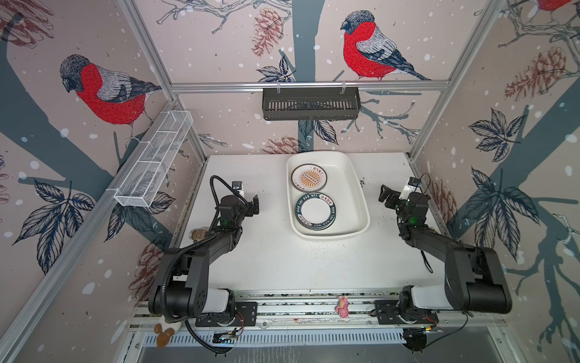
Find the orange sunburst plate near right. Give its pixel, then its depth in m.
(306, 177), 1.117 m
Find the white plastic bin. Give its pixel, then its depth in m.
(352, 219), 0.967 m
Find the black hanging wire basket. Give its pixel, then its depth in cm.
(282, 107), 107.4 cm
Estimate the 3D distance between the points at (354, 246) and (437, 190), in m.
0.514
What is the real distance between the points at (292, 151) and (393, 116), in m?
0.551
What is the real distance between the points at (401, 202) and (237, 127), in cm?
83.4
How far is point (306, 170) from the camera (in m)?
1.135
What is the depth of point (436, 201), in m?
1.073
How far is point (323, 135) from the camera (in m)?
1.193
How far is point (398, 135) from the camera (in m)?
1.176
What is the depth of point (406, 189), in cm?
80.4
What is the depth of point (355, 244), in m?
0.907
